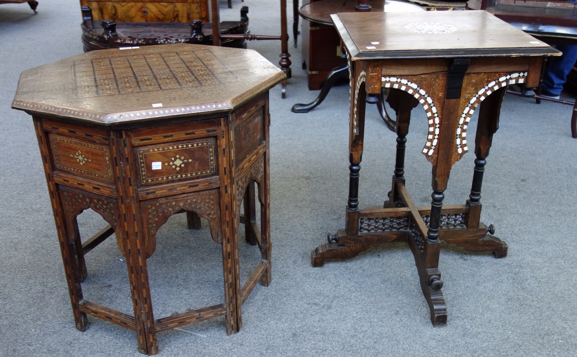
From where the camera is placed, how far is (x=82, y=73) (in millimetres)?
1798

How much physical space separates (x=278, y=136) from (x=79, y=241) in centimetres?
165

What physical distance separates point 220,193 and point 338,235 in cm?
75

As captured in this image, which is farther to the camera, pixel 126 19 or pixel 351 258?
pixel 126 19

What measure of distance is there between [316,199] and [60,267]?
4.10ft

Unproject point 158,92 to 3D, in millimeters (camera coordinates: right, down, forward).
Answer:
(-395, -260, 1608)

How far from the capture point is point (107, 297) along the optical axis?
209cm

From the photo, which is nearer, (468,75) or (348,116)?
(468,75)

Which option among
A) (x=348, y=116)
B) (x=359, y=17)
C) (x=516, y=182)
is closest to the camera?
(x=359, y=17)

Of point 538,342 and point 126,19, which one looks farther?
point 126,19

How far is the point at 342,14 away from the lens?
7.45 feet

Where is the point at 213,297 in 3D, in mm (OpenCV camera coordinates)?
(-297, 468, 2094)

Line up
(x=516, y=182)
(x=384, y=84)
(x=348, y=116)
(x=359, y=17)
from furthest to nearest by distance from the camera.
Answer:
(x=348, y=116)
(x=516, y=182)
(x=359, y=17)
(x=384, y=84)

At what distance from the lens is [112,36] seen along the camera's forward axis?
145 inches

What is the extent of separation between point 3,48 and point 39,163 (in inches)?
109

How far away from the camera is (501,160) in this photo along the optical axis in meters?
3.15

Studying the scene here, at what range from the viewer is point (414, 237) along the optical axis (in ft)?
7.32

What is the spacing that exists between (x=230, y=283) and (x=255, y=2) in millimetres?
6375

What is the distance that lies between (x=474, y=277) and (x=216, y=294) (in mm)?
1064

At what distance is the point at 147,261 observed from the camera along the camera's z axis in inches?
90.6

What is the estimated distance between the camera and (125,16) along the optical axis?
432cm

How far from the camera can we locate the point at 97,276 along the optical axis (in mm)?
2215

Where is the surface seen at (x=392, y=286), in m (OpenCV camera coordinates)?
(0.42, 0.44, 2.15)
